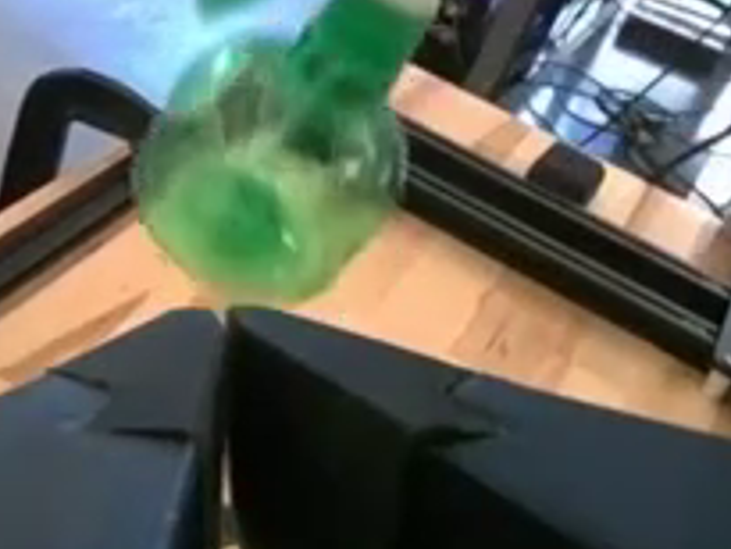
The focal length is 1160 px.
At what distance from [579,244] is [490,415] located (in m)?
0.693

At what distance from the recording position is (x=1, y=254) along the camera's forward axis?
560mm

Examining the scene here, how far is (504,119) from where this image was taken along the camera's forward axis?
2.849ft

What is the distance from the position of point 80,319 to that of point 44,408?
503mm

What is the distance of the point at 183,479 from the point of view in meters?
0.055

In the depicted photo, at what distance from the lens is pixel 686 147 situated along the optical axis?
8.740 feet

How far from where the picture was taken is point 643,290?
0.733 metres

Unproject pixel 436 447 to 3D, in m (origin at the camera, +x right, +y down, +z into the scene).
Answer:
(0.003, 0.009, 0.065)

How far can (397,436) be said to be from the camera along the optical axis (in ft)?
0.227

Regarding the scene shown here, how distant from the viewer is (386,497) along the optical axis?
7.2 centimetres

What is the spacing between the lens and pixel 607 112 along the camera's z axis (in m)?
2.691

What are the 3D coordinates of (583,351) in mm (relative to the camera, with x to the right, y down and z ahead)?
(115, 40, 686)

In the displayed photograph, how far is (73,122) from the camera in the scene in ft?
2.171

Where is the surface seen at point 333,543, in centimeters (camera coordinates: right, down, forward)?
(-0.2, 1.6, 7.0)
